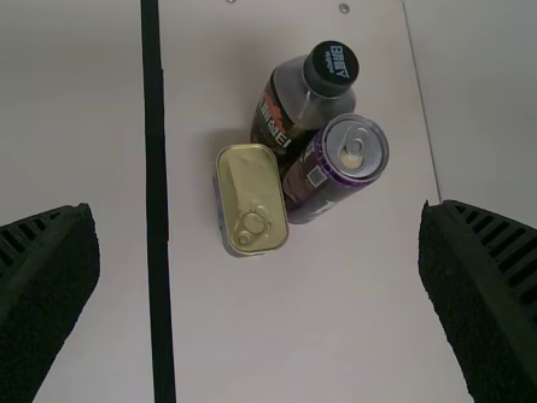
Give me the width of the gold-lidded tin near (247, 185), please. My estimate is 5.8 centimeters.
